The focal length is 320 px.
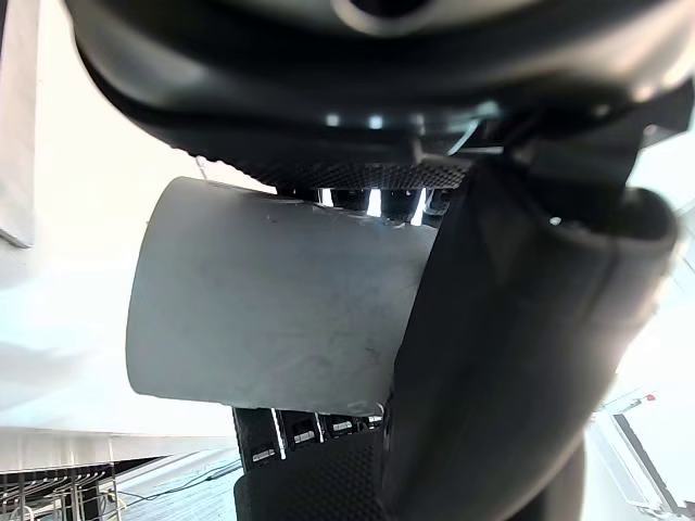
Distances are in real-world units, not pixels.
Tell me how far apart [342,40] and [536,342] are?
0.047 m

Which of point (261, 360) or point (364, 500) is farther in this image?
point (364, 500)

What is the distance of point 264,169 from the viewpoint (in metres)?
0.067

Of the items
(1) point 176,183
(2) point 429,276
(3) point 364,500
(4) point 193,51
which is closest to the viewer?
(4) point 193,51

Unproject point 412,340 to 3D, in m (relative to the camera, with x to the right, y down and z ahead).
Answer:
(0.010, 0.013, 0.066)

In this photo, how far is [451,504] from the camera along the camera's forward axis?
0.198 ft

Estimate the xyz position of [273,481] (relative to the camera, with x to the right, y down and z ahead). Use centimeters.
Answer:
(-4.2, 9.5, 15.1)

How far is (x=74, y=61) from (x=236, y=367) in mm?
297

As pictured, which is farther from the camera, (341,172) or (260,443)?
(260,443)

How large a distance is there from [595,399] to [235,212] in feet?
0.279

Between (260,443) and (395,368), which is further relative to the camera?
(260,443)

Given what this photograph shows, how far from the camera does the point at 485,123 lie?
4.7 centimetres

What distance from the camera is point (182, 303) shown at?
0.259 feet

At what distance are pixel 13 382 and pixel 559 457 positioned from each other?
0.192 m

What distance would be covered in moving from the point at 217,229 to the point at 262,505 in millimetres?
130

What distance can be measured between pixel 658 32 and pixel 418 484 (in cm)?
7.5

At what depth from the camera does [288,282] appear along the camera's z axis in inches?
3.19

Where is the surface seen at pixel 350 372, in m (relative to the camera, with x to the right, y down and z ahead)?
(-0.003, 0.024, 0.082)

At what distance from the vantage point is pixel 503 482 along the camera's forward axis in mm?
56

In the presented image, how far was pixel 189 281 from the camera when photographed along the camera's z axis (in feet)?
0.260

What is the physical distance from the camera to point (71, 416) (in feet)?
0.576

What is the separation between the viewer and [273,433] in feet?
0.539

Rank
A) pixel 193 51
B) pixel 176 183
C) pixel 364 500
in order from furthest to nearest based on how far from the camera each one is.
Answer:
pixel 364 500 > pixel 176 183 > pixel 193 51
